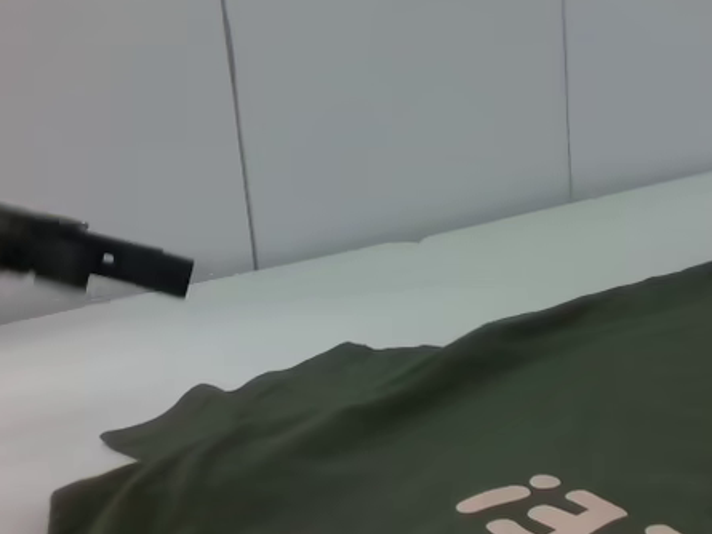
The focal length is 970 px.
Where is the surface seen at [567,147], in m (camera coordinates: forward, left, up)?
(1.079, -0.238, 0.134)

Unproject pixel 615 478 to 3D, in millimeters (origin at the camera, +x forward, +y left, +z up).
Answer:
(429, -114, -93)

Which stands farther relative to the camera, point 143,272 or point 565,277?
point 565,277

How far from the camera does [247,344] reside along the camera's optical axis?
68.5 centimetres

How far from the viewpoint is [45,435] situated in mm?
561

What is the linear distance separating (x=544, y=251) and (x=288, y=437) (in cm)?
42.4

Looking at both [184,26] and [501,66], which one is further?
[501,66]

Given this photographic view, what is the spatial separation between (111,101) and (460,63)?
0.356 metres

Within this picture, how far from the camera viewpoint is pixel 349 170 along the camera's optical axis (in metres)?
0.953

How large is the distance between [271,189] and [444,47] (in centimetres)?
23.4

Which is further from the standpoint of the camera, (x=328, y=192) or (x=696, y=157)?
(x=696, y=157)

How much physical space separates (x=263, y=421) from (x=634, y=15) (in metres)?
0.763

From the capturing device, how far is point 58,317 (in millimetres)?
814

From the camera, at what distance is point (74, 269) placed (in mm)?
487

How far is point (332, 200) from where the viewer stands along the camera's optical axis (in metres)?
0.950

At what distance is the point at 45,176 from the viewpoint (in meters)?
0.831

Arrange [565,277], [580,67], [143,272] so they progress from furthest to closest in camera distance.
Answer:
[580,67]
[565,277]
[143,272]

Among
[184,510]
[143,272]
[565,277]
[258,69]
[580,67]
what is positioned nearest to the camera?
[184,510]

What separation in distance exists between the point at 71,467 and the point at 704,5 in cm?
92.2

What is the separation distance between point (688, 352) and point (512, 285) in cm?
20.8

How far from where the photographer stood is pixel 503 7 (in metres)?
1.000

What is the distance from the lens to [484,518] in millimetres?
407

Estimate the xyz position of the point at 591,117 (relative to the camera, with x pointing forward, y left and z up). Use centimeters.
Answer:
(108.5, -26.7, 17.0)
